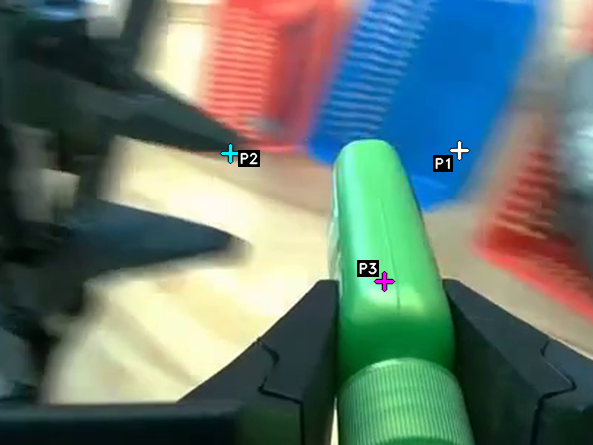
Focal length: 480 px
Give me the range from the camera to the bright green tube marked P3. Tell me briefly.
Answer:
Somewhere near 3.5 in.
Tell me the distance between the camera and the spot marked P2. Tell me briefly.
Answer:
Estimated at 7.6 in.
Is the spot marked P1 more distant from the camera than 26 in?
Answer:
No
